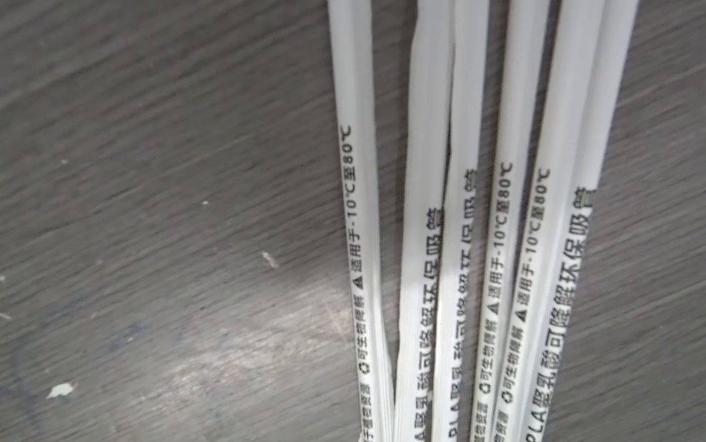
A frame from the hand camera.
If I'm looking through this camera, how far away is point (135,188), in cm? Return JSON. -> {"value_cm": 12.1}
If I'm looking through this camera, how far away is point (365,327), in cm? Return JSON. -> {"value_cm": 13.5}
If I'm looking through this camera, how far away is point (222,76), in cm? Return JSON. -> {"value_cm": 11.3}
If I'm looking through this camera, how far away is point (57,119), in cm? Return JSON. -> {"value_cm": 11.5}
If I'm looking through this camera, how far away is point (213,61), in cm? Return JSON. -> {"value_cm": 11.2}
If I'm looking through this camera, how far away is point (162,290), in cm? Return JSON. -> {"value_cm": 13.0}
